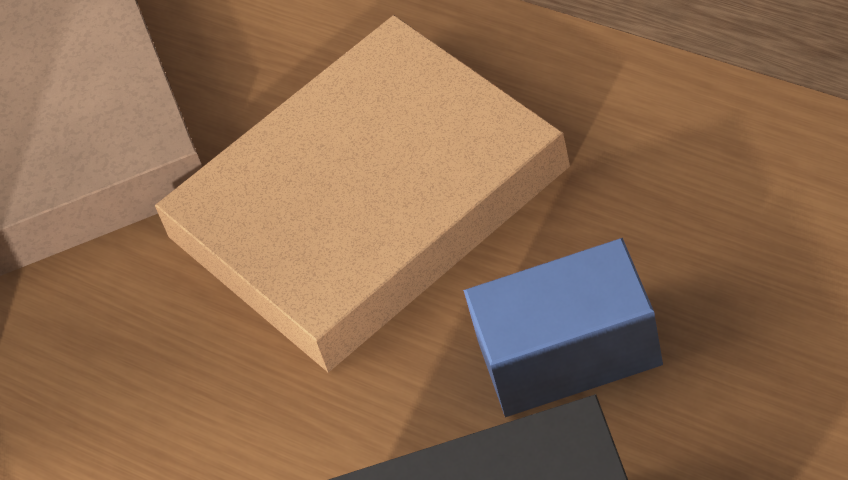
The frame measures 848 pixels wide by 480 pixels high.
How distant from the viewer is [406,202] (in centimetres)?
114.9

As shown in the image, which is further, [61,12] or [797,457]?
[61,12]

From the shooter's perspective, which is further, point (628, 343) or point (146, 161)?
point (146, 161)

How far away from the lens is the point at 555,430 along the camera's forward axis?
997mm

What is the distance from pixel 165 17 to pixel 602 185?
296 mm

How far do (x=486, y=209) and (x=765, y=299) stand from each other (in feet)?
0.490

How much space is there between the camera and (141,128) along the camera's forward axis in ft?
3.957

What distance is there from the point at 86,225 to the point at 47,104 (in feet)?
0.253

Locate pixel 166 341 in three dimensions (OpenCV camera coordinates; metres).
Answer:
(-0.133, 0.052, 1.160)

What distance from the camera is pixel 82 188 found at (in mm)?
1188

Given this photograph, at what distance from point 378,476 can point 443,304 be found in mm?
164

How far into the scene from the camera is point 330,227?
1148mm

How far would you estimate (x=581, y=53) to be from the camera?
1229 millimetres

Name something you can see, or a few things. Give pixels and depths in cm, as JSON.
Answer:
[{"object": "block", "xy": [564, 327], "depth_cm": 106.1}]

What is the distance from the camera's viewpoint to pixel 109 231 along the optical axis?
121.0cm

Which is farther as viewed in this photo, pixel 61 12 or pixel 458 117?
pixel 61 12

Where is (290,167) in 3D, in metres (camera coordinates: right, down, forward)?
(-0.070, -0.038, 1.178)

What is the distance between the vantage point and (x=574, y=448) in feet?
3.245
